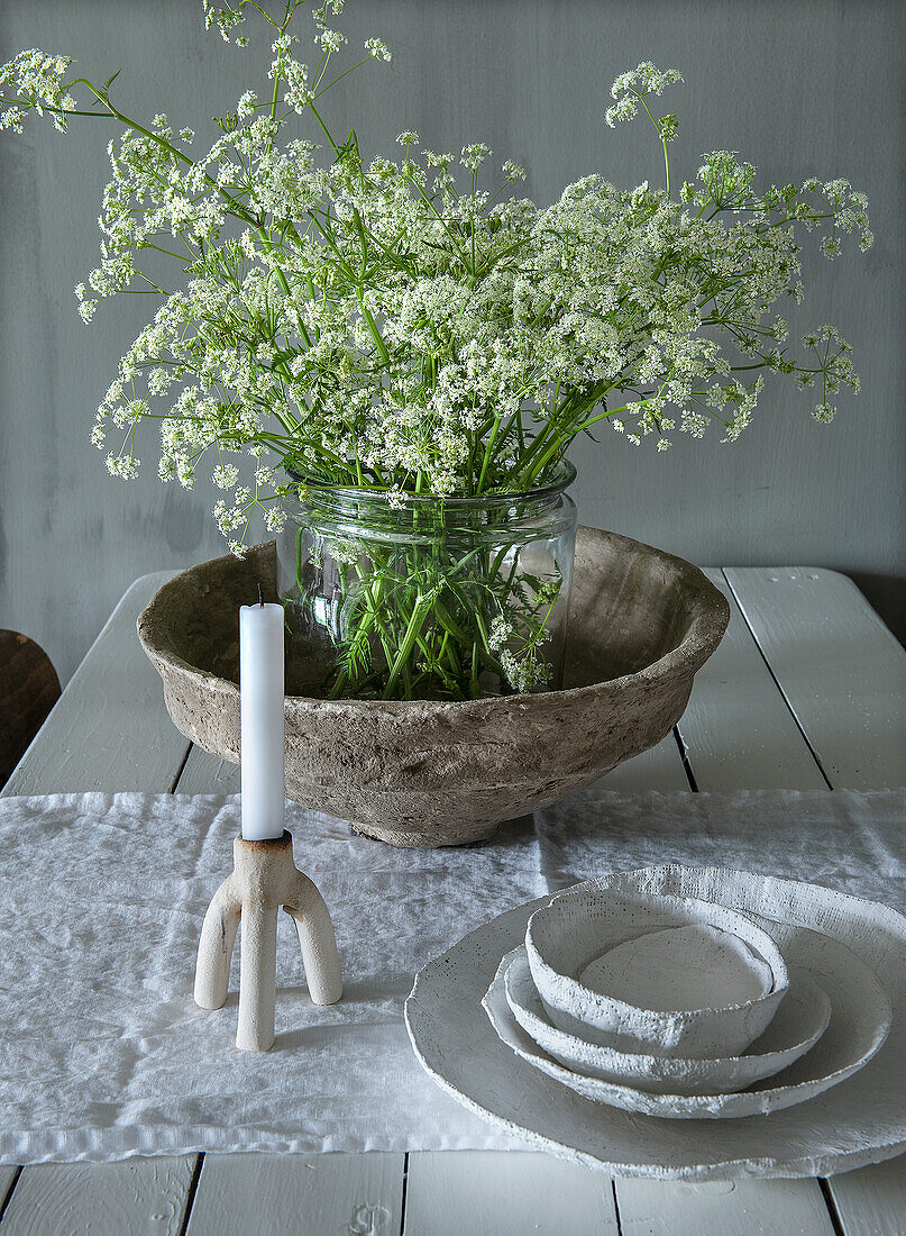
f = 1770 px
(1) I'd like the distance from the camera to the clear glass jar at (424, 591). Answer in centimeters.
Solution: around 104.9 cm
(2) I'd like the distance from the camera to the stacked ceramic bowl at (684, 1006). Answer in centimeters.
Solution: around 88.9 cm
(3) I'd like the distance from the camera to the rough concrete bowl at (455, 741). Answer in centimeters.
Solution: around 98.3 cm
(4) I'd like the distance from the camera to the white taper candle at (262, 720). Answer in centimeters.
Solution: around 91.1 cm
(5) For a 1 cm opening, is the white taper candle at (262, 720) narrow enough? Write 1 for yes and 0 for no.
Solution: 0
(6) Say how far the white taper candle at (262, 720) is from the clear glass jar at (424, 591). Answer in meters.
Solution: around 0.175 m
